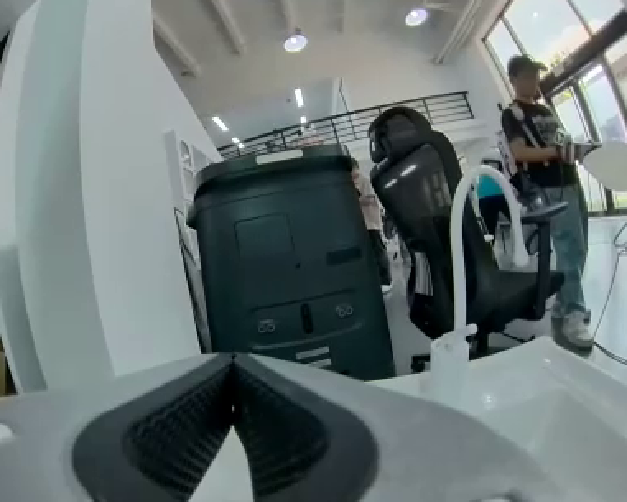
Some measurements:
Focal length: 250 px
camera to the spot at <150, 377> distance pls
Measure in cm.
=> Looks like 7.1 centimeters.
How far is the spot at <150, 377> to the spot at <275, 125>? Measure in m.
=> They're about 6.972 meters apart.
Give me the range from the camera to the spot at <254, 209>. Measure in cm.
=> Looks like 67.0 centimeters.
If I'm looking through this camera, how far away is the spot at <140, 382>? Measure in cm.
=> I'd say 6.5 centimeters.
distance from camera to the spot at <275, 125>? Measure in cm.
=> It's about 611.8 centimeters away.
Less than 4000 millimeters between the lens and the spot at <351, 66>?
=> no
